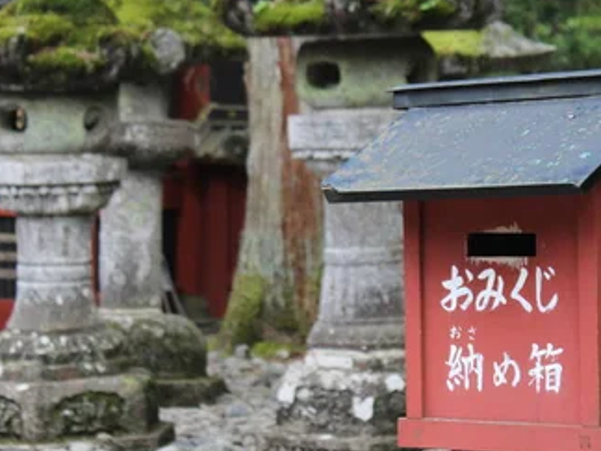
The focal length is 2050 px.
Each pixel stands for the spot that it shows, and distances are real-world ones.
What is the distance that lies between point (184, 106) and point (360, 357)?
7802 mm

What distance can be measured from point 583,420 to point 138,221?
7.14m

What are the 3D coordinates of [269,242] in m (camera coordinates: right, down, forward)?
(-0.22, 0.12, 14.47)

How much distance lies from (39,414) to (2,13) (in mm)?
2215

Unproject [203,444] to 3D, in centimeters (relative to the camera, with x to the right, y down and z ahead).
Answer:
(-50, 112, 1055)

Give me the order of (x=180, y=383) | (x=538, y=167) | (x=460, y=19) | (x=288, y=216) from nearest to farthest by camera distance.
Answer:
(x=538, y=167) < (x=460, y=19) < (x=180, y=383) < (x=288, y=216)

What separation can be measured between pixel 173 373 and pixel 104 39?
2303mm

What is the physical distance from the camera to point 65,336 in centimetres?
1047

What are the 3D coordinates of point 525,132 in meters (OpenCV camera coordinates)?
(0.60, -0.25, 5.46)

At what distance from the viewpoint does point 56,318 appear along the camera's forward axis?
1052cm

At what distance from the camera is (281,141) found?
46.9 ft

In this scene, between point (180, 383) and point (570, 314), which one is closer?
point (570, 314)

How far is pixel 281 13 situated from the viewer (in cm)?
988

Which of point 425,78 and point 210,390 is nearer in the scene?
point 425,78

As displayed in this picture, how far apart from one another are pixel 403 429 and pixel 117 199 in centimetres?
669

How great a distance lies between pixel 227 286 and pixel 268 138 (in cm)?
245

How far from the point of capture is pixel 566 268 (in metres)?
5.44

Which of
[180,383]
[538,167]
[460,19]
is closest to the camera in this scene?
[538,167]

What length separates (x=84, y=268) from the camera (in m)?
10.6

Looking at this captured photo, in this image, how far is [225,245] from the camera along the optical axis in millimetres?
16486

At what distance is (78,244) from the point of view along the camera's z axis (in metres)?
10.6

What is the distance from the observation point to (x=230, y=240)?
1651cm

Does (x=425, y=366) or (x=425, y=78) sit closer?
(x=425, y=366)
